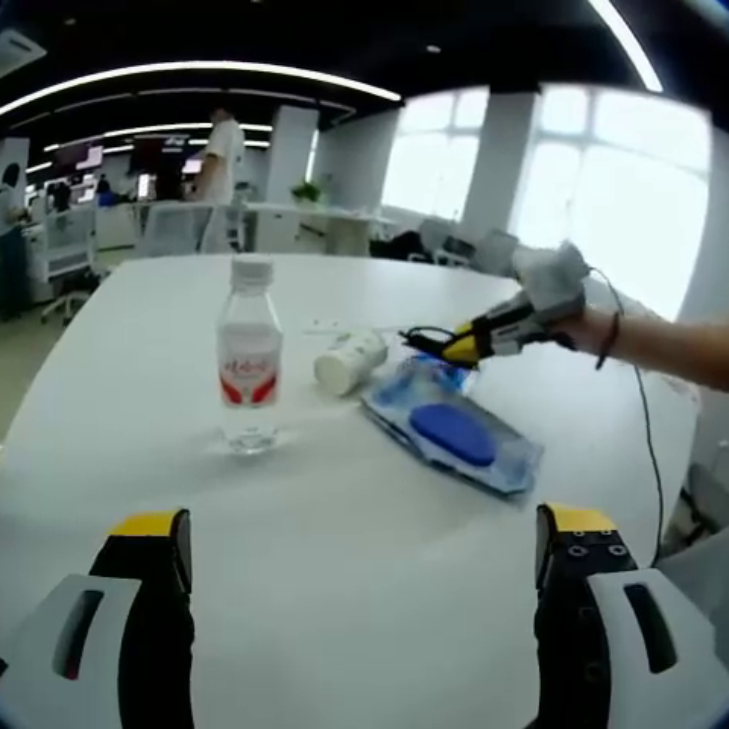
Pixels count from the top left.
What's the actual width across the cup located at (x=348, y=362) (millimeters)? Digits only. 57
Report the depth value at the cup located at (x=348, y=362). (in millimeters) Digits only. 371
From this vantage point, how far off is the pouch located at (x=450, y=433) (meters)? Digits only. 0.346
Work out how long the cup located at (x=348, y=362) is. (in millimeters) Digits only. 105
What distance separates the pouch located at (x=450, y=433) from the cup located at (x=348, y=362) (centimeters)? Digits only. 14.1
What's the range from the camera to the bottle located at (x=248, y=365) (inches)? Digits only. 9.2
